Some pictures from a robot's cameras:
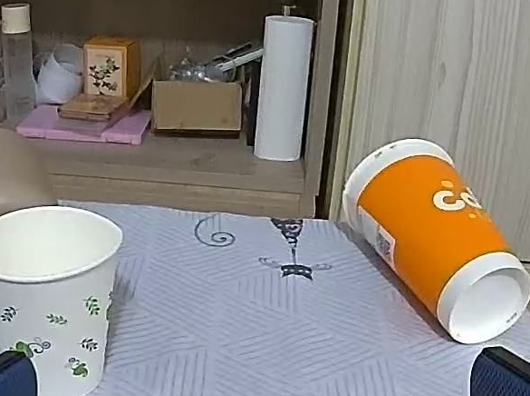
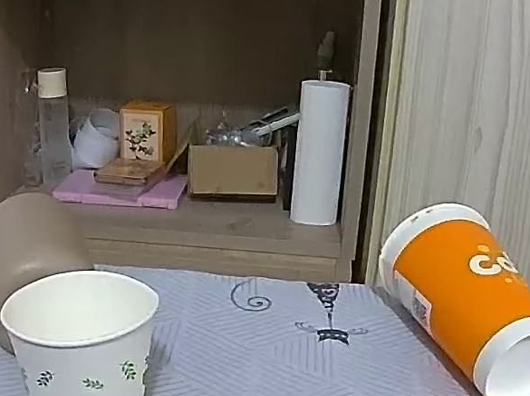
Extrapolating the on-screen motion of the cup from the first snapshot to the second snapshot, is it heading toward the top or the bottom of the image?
The bottom

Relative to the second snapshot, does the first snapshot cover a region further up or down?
Down

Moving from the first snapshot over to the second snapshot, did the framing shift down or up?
Up

